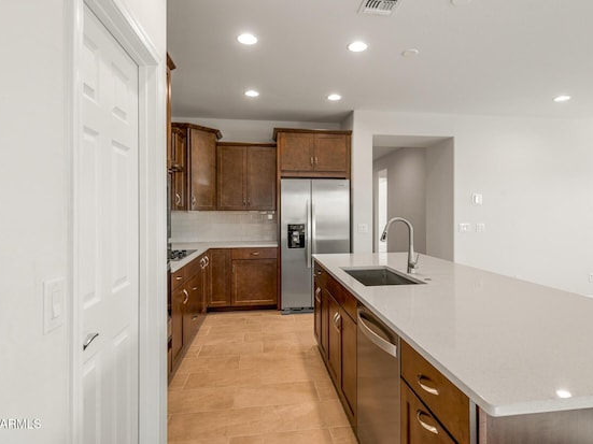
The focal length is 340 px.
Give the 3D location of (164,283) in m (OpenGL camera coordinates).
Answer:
(-0.64, -0.30, -1.67)

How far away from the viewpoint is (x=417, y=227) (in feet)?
19.7

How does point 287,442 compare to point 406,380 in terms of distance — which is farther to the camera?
point 287,442

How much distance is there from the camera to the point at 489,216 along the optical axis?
475 cm

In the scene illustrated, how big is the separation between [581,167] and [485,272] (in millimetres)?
4194

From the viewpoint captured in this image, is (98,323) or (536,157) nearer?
(98,323)

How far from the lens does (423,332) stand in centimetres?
112

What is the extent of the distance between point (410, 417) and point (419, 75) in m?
3.22

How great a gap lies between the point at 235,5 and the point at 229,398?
2.69 m

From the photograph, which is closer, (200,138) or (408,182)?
(200,138)

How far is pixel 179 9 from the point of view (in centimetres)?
233

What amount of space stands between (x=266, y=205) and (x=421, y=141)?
2.51 metres

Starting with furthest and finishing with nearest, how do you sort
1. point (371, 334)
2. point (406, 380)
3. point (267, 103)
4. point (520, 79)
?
point (267, 103)
point (520, 79)
point (371, 334)
point (406, 380)

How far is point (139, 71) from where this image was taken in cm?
158

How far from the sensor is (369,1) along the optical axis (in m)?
2.16

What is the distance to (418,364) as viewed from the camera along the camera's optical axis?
107 cm

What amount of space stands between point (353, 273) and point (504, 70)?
2563 millimetres

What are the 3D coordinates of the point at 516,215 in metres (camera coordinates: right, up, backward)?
(3.21, 0.09, -4.79)

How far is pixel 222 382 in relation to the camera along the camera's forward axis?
2614mm

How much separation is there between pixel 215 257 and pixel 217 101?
1.98 meters

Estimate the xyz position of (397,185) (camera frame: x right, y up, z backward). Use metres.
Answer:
(2.10, 0.76, -6.89)

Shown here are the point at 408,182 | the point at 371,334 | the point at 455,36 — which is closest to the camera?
the point at 371,334

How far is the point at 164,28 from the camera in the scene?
5.67 ft
